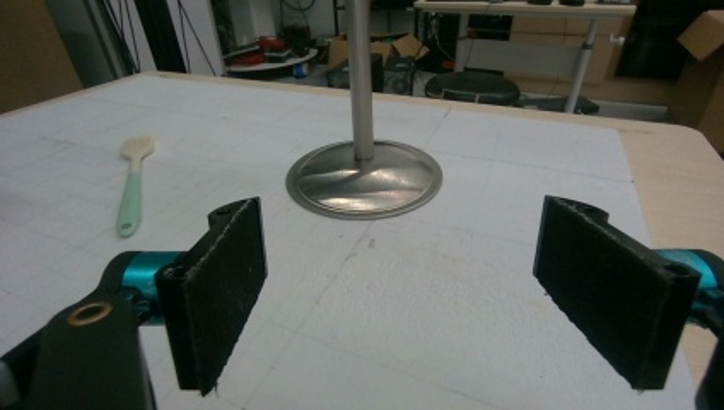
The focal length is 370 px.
What's the distance between pixel [21, 222] and pixel [371, 361]?
A: 111.0 cm
B: 60.1 cm
C: 32.5 cm
D: 205.1 cm
C
I'd like the distance from the camera to pixel [540, 46].
A: 94.9 cm
B: 176.0 cm
B
What is the depth value of pixel [21, 222]?
A: 31.4 cm
B: 16.9 cm
C: 58.3 cm
A
